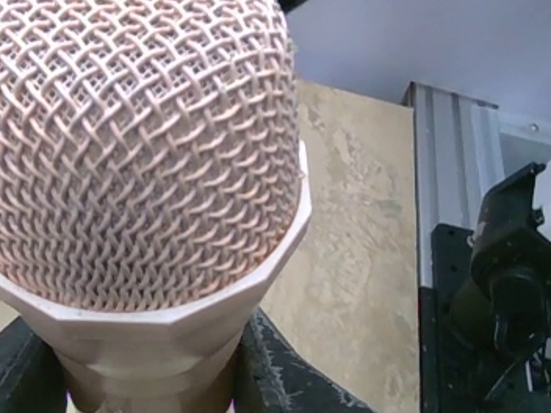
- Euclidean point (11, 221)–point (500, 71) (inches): 29.0
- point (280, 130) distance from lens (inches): 3.3
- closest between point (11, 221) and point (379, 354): point (11, 221)
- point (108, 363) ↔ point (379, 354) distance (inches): 18.8
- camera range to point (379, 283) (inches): 23.3
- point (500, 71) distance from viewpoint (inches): 29.4
